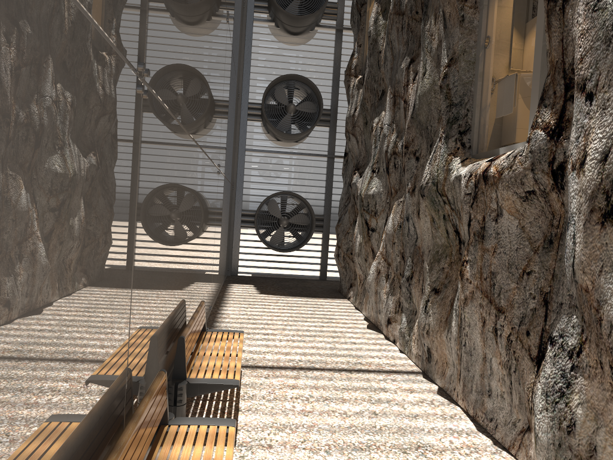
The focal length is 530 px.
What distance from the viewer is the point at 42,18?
1.54 meters

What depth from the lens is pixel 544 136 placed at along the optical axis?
13.3 feet

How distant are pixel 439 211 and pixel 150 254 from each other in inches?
149

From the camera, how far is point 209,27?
20.1 ft

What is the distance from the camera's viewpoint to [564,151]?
3.89m

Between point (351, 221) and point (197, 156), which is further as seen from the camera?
point (351, 221)

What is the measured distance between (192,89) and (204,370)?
2.55m

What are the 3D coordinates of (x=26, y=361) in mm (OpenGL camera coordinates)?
(-830, -390, -1575)

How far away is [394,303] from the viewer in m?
8.11

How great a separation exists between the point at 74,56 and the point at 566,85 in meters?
3.52

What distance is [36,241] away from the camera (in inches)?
62.6

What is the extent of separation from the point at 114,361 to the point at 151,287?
93 cm

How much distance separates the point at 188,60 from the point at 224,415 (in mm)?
3157

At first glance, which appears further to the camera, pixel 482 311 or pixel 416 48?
pixel 416 48

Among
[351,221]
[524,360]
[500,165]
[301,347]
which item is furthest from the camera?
[351,221]

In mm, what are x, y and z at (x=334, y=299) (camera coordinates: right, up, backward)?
(643, -1564, -12007)

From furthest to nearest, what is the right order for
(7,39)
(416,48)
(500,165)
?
(416,48), (500,165), (7,39)

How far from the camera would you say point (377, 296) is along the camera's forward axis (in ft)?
29.1

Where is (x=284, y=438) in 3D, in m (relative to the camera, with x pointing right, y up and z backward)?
(-0.19, -1.73, -4.39)

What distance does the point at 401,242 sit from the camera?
8041 mm

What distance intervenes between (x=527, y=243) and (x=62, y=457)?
373 cm

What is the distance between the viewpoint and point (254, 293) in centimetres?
1204

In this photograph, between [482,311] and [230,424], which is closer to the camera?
[230,424]
